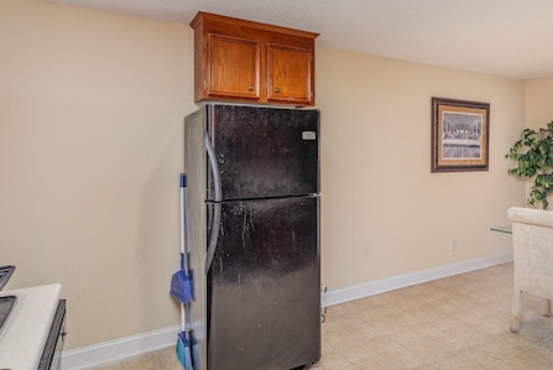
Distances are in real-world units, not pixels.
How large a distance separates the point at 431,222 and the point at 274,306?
95.6 inches

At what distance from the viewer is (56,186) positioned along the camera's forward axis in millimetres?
2554

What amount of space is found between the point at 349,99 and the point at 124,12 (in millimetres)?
1960

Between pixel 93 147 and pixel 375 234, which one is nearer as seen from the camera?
pixel 93 147

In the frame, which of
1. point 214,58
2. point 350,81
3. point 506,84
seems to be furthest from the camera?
point 506,84

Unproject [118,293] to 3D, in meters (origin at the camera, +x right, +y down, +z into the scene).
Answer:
(-1.07, 0.74, 2.74)

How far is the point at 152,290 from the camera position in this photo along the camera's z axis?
2828mm

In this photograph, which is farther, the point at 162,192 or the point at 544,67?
the point at 544,67

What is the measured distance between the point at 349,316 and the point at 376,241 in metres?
0.81

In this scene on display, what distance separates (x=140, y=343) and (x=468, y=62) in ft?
13.0

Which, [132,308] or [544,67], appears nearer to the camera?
[132,308]

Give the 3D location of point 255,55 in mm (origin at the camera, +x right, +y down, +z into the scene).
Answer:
(-144, -957, 2677)

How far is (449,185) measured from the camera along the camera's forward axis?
160 inches

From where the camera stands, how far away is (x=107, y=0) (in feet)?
7.85

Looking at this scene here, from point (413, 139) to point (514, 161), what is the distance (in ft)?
5.79

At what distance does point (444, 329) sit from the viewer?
2.89m

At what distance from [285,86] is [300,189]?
0.91 metres

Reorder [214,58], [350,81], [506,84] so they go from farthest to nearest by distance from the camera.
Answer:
1. [506,84]
2. [350,81]
3. [214,58]

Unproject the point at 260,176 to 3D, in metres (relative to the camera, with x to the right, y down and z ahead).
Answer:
(-0.09, -0.06, 2.24)

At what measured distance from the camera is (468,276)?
4.07 m

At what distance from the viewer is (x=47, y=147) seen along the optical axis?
2515 mm

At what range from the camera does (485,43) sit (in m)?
3.02

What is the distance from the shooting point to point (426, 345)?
2669 mm
